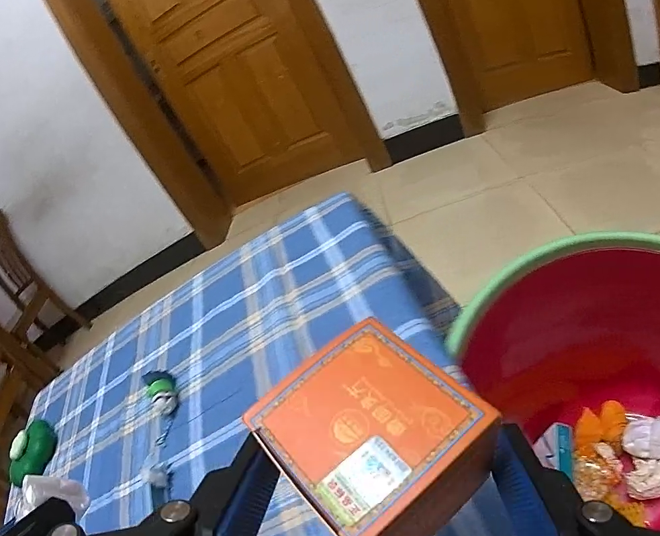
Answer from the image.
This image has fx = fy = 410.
the point at (558, 221) depth (from camera): 107.2 centimetres
true distance the point at (496, 231) to the point at (72, 469): 118.0 centimetres
foreground pick, the point at (411, 414) vs the point at (594, 119): the point at (411, 414)
distance between the point at (558, 221) and the point at (250, 174): 155.0 centimetres
